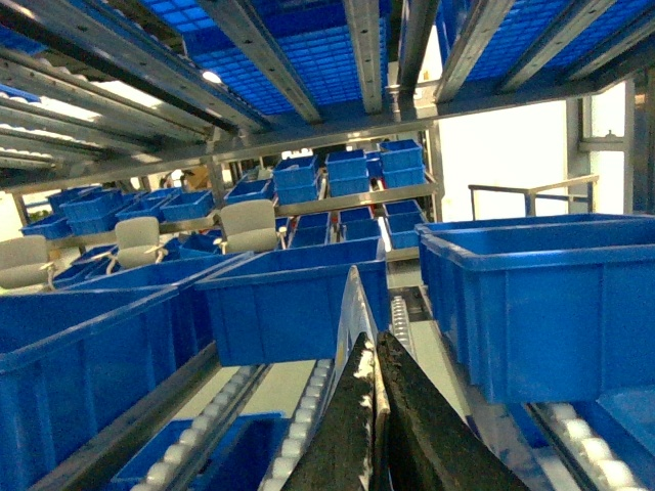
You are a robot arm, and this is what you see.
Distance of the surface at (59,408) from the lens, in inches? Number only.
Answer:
18
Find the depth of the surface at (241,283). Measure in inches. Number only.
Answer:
28
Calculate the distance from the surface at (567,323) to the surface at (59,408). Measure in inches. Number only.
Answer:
22
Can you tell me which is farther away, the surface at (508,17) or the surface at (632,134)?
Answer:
surface at (632,134)
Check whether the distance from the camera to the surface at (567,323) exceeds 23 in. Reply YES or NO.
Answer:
NO
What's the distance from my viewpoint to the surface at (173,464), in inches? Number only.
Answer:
21
